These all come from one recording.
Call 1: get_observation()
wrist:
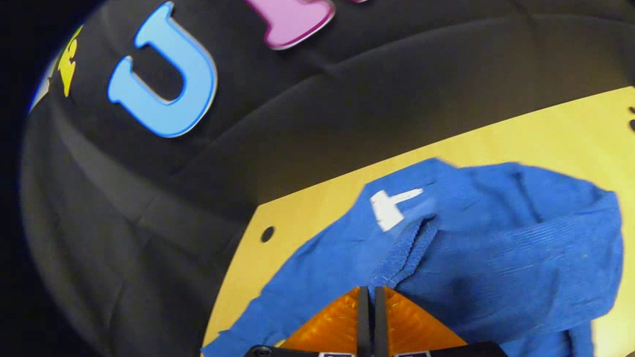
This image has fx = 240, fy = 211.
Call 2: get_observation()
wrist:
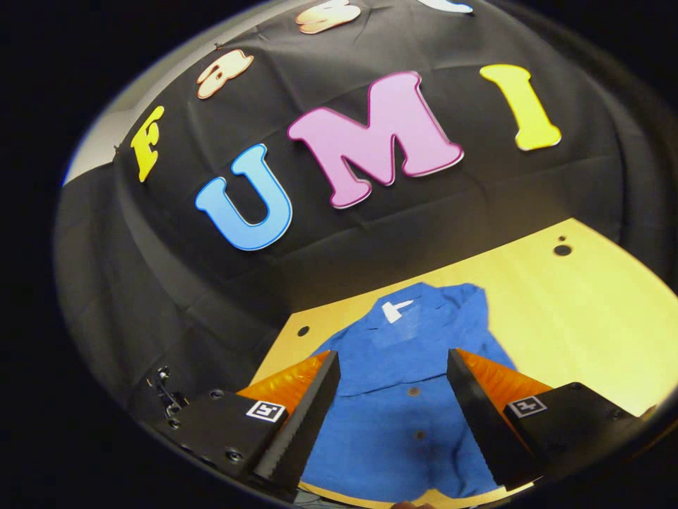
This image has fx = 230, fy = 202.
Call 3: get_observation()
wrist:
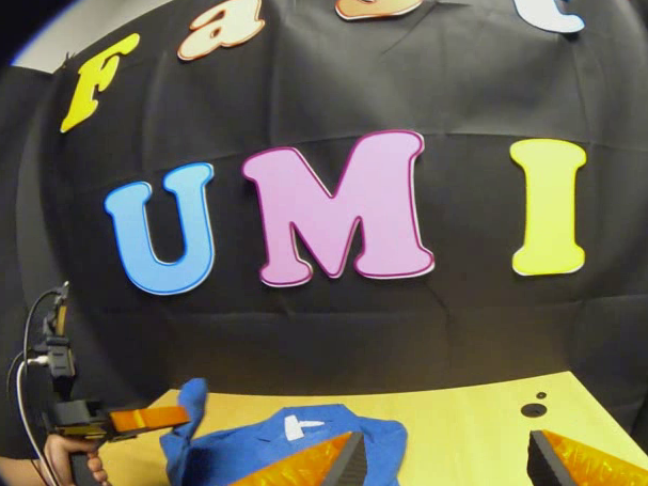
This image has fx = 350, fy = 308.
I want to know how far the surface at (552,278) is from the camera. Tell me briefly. The surface at (552,278) sits about 59.3 centimetres away.
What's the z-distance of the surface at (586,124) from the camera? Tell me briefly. Approximately 55.5 centimetres.
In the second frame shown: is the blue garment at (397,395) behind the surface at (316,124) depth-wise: No.
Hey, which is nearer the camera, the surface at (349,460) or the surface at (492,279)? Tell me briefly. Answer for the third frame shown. That would be the surface at (349,460).
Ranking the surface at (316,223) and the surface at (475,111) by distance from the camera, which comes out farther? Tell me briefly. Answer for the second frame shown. The surface at (316,223) is farther.
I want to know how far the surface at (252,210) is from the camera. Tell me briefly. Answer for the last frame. The camera is 71.1 centimetres from the surface at (252,210).
